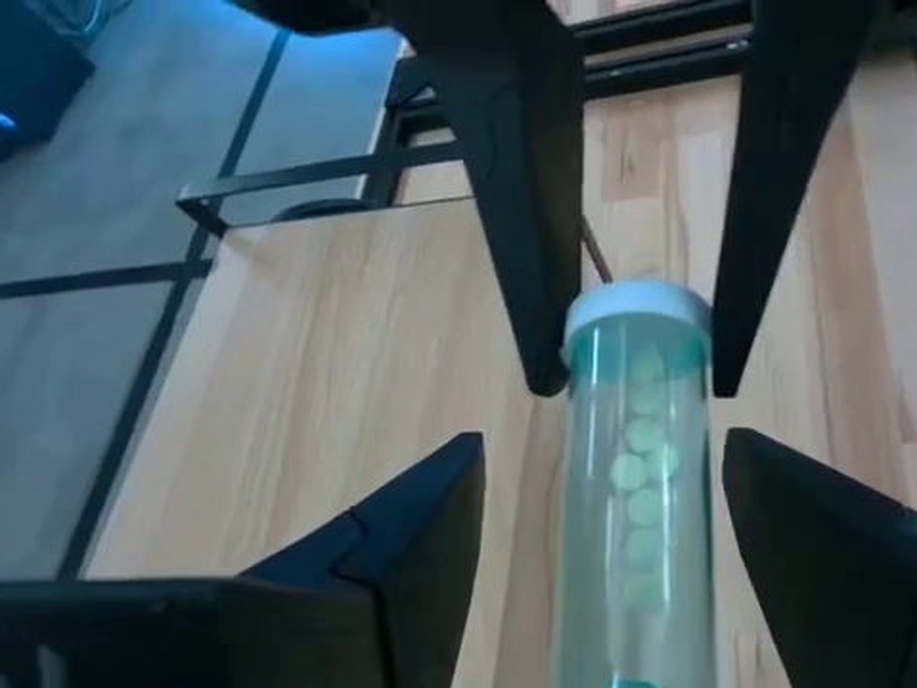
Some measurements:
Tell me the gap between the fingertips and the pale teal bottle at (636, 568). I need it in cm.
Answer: About 2.5 cm.
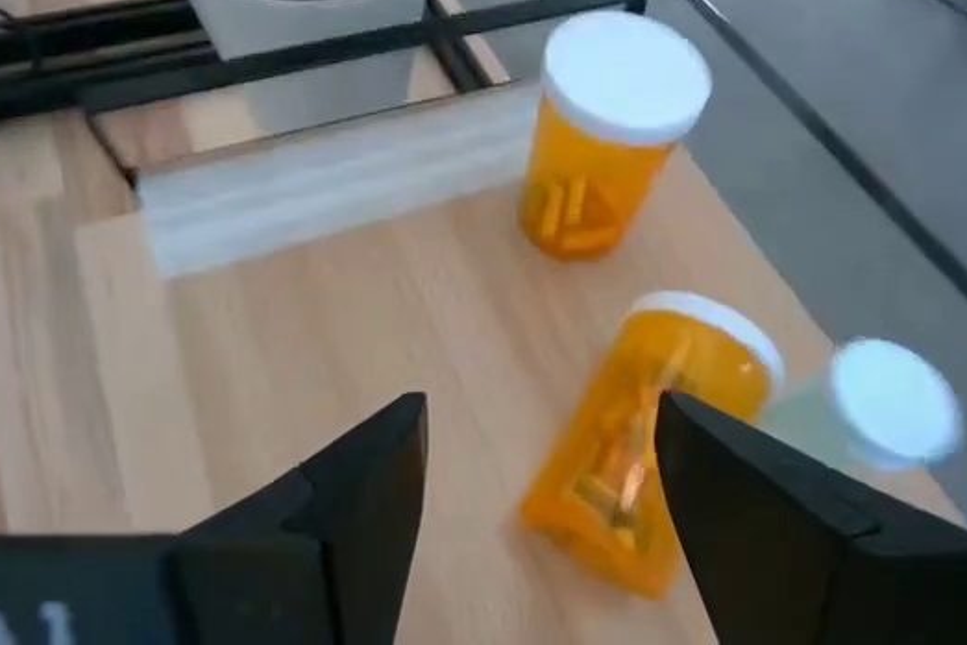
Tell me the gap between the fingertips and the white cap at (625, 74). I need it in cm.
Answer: About 9.8 cm.
